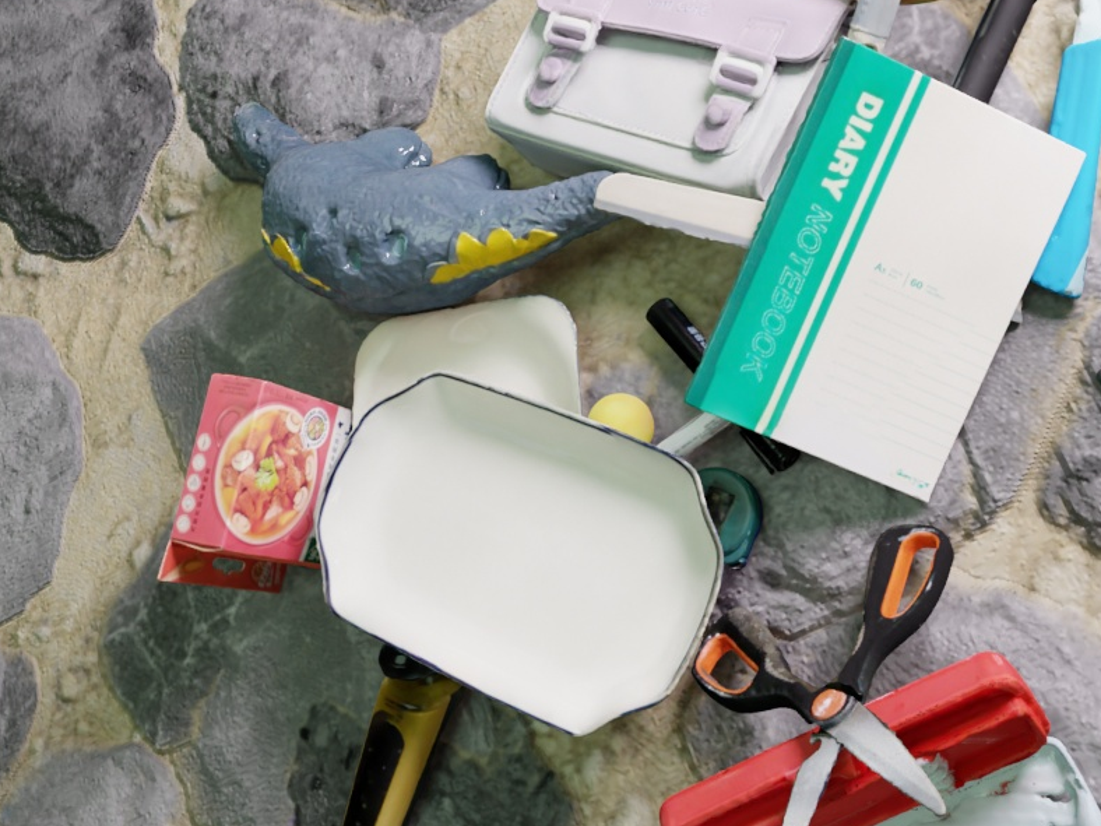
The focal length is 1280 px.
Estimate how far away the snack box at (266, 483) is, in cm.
80.0
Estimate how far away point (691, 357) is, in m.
0.752
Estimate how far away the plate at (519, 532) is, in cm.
73.2
